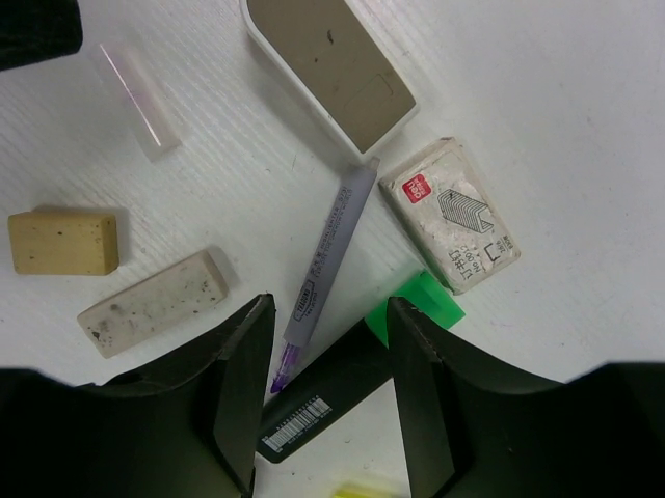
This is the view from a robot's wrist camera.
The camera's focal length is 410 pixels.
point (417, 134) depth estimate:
15.7 centimeters
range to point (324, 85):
11.8 centimeters
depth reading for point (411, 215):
14.9 centimeters
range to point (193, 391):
6.6 centimeters
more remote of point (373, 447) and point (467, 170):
point (373, 447)
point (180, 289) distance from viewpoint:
15.3 centimeters
